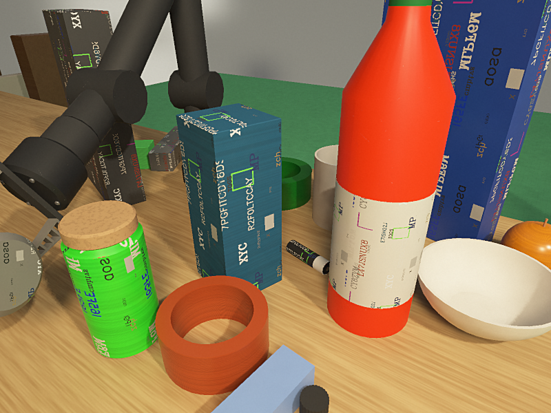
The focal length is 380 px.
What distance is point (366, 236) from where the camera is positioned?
1.082 feet

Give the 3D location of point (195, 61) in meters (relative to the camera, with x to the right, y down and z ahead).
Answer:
(-0.124, -0.226, 0.593)

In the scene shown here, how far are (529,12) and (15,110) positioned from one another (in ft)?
4.392

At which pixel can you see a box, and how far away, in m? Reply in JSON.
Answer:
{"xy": [166, 153], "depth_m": 0.736}

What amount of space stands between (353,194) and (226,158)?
117 millimetres

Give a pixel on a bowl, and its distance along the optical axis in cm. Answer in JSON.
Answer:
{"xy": [487, 288], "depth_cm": 43.6}

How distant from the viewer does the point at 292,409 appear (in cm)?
31.0

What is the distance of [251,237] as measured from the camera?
0.402m

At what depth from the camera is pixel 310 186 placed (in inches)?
24.91

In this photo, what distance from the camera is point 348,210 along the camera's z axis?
1.092 feet

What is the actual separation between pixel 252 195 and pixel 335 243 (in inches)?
3.70

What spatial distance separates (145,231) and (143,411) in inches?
11.42

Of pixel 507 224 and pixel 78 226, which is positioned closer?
pixel 78 226

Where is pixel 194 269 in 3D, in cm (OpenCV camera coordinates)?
(-10.3, 8.0, 48.2)

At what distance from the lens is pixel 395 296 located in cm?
35.8

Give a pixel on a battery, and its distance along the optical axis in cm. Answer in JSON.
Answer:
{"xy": [308, 257], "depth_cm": 47.6}

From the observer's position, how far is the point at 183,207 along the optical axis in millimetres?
625

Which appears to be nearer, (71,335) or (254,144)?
(254,144)

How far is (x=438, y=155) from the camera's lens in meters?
0.300

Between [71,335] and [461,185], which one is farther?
[461,185]
